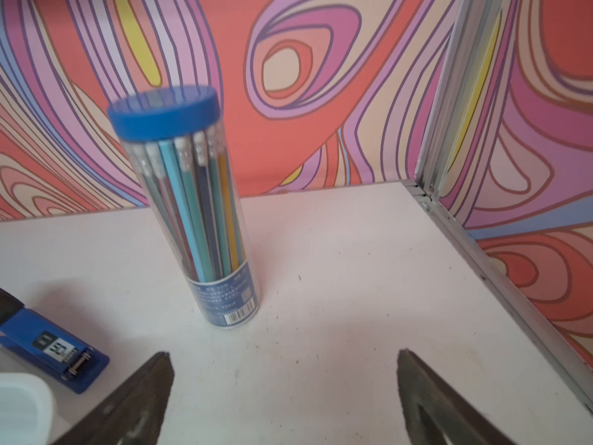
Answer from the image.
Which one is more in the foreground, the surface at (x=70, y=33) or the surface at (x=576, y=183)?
The surface at (x=576, y=183).

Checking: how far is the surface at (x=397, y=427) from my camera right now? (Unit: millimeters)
About 197mm.

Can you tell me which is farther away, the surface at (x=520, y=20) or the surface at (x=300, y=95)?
The surface at (x=300, y=95).

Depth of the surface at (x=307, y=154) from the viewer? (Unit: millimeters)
About 463mm.

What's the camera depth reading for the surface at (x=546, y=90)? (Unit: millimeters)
About 273mm.

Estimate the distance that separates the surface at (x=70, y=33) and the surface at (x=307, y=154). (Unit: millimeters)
About 382mm.

